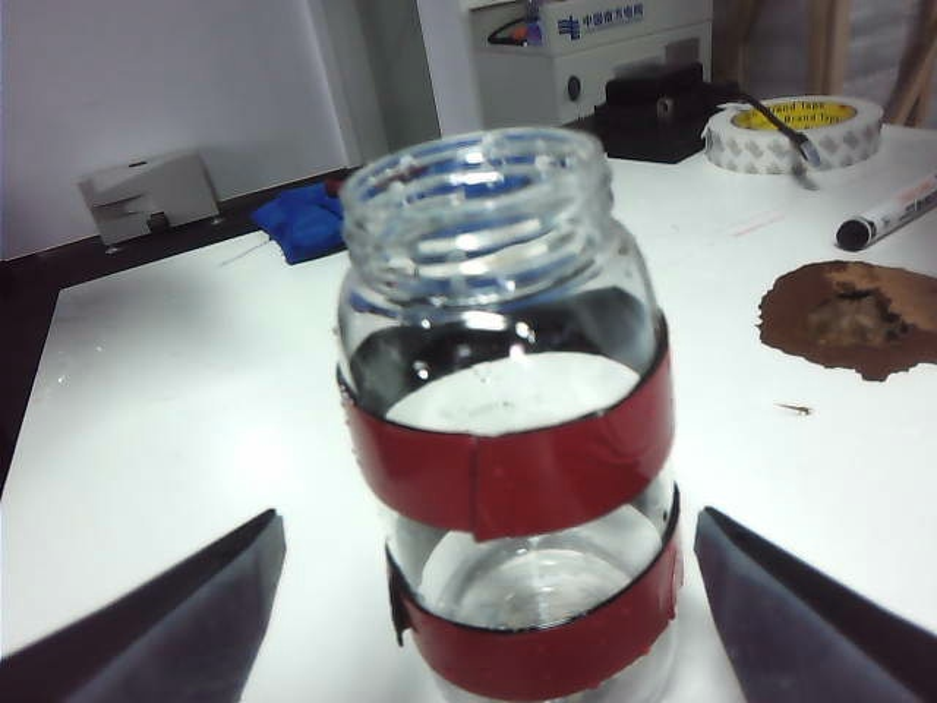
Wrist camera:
What's the distance to the bottle @ (505, 366) from the camera position?
approximately 3.9 inches
In the gripper's own frame, what's the up/down move from the current aim to the bottle @ (505, 366)?
1.1 inches up
What's the remaining forward stroke to the blue cloth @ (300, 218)?
approximately 16.1 inches
